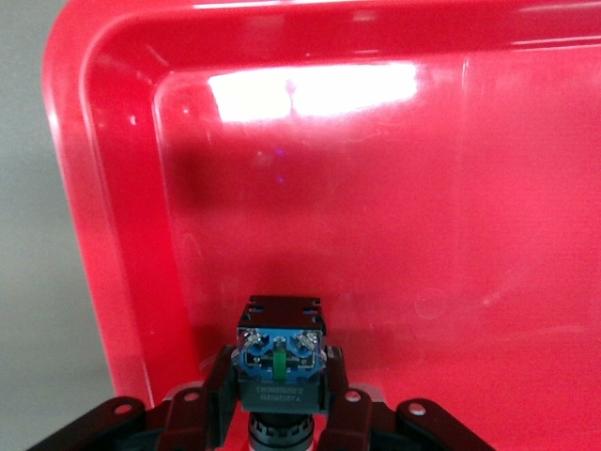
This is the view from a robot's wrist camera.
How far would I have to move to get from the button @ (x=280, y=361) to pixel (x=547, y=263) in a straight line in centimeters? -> 13.1
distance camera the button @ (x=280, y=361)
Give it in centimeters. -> 13.5
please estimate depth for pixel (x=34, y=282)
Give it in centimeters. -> 15.7
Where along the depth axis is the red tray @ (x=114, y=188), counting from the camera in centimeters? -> 12.5
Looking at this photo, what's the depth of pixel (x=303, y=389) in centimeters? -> 13.6
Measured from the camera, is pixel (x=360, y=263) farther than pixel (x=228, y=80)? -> yep
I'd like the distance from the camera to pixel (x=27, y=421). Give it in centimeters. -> 17.3
